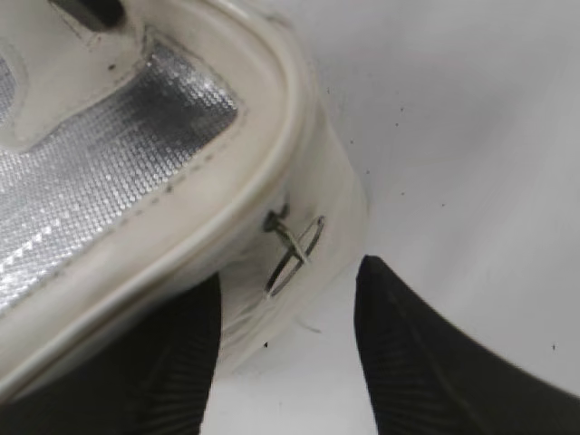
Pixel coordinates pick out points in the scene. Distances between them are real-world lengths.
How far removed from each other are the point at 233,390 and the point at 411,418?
0.151m

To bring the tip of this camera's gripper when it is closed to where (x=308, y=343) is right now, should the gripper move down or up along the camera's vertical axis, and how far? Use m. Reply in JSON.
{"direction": "down", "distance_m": 0.041}

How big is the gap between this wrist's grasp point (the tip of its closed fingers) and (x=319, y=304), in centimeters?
9.7

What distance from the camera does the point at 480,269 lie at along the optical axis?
0.203 metres

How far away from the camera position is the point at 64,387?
67 millimetres

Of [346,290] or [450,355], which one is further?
[346,290]

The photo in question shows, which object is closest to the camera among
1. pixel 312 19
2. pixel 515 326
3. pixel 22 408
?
pixel 22 408

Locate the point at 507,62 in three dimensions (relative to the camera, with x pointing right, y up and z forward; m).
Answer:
(0.106, 0.068, 0.221)

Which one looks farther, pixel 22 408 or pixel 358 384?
pixel 358 384

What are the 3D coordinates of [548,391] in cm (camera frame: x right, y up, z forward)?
(3.6, -2.7, 6.4)

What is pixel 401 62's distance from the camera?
23.5 cm

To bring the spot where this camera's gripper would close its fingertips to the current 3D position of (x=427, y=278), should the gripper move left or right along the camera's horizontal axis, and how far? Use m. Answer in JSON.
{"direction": "right", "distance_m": 0.064}

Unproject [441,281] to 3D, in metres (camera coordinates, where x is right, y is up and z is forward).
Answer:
(0.069, -0.037, 0.205)

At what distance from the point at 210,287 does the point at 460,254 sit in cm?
13.9

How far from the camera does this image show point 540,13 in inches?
8.67

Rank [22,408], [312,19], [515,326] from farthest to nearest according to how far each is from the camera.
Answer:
1. [312,19]
2. [515,326]
3. [22,408]

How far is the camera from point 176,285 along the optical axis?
3.81 inches

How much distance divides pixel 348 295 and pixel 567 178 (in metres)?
0.116

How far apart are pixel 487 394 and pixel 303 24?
0.230m

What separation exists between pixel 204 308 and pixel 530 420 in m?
0.068

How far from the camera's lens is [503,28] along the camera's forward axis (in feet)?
0.734

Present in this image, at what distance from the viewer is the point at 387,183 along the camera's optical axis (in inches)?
8.88

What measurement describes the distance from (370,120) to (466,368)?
0.179 meters

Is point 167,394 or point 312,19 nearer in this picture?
point 167,394

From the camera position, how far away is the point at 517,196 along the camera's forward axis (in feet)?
0.688

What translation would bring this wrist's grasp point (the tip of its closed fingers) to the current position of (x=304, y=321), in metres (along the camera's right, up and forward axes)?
(0.007, -0.032, 0.091)

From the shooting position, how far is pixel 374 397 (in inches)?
4.08
